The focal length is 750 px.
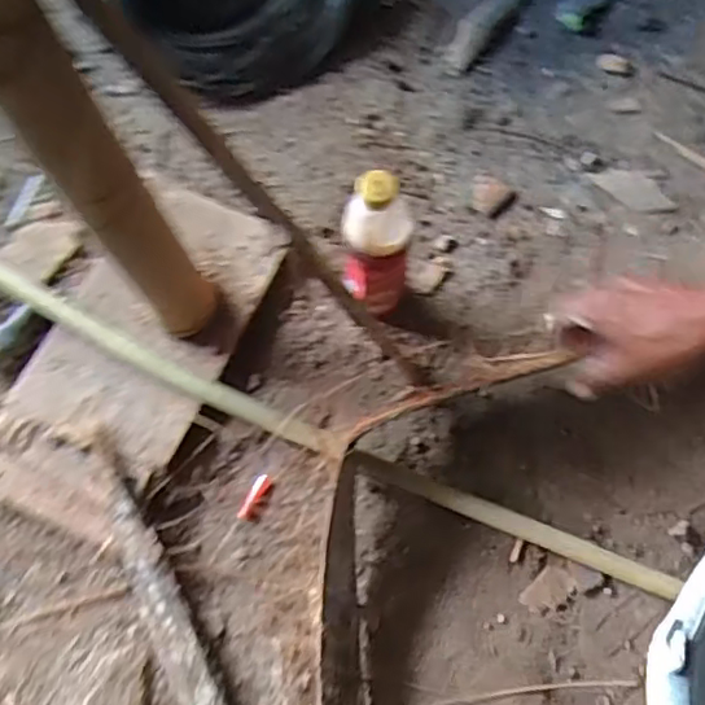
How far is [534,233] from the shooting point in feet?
2.50

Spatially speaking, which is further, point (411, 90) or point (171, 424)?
point (411, 90)

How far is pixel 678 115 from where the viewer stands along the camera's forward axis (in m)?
0.81

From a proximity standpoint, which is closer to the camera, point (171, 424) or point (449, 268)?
point (171, 424)

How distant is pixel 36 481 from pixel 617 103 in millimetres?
704

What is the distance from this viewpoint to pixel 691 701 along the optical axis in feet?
1.37

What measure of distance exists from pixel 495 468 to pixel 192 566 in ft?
0.94

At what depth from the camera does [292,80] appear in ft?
2.59

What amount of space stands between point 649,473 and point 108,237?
20.51 inches

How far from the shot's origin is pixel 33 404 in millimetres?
684

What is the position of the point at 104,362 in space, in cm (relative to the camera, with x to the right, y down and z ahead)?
(-22.7, 0.9, 68.3)

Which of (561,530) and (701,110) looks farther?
(701,110)

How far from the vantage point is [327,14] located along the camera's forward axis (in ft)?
2.49

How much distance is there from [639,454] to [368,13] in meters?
0.52

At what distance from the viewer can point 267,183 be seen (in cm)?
76.7

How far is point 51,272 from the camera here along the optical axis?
2.359 ft

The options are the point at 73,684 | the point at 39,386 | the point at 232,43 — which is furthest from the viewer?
the point at 232,43

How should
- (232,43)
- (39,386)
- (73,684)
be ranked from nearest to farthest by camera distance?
(73,684) < (39,386) < (232,43)

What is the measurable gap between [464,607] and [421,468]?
128mm

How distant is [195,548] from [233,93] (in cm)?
45.4

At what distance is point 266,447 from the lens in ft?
2.26

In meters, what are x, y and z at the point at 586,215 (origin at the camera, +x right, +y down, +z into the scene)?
(0.241, -0.141, 0.769)

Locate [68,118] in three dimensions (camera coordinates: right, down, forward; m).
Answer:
(-0.169, -0.139, 0.445)
